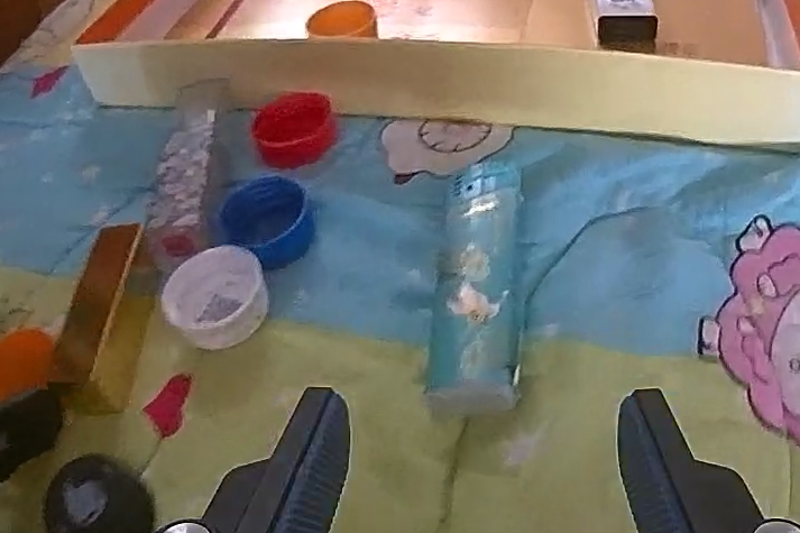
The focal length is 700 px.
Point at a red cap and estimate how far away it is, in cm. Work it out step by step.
Position in the image: (292, 132)
Edges: (255, 142), (334, 116)
Apparent size = √((334 − 255)² + (142 − 116)²) = 83 px
Physical size ≈ 3.0 cm
Depth = focal length × physical size ÷ apparent size = 700 × 3.0 ÷ 83 = 25.3 cm
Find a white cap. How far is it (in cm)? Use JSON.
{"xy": [218, 300], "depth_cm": 18.6}
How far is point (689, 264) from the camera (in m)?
0.195
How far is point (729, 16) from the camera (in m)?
0.285
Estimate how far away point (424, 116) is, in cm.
24.8
